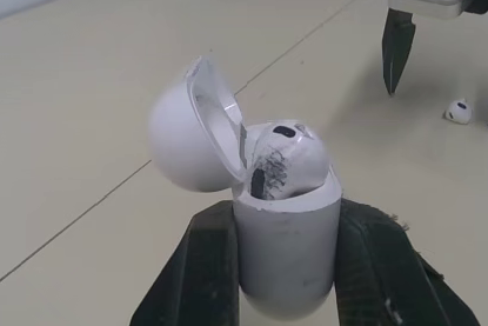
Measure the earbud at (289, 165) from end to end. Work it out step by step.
Physical span ≈ 1.3 cm
Endpoints: (289, 121), (289, 197)
Span in the image = 197 - 121 = 76 px
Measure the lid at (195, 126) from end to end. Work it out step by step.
Physical span ≈ 2.1 cm
Endpoints: (187, 70), (205, 190)
Span in the image = sqrt((205 - 187)^2 + (190 - 70)^2) = 121 px
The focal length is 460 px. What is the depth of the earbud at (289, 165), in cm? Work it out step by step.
Distance from the camera = focal length * physical span / span in the image = 460 * 1.3 / 76 = 7.9 cm
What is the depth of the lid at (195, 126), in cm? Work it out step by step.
Distance from the camera = focal length * physical span / span in the image = 460 * 2.1 / 121 = 8.0 cm
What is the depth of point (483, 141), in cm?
30.0
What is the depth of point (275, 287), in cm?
8.4
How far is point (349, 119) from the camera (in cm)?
33.0
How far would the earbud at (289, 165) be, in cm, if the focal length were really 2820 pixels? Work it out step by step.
Distance from the camera = focal length * physical span / span in the image = 2820 * 1.3 / 76 = 48.2 cm
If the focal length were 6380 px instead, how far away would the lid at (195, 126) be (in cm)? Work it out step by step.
Distance from the camera = focal length * physical span / span in the image = 6380 * 2.1 / 121 = 110.7 cm
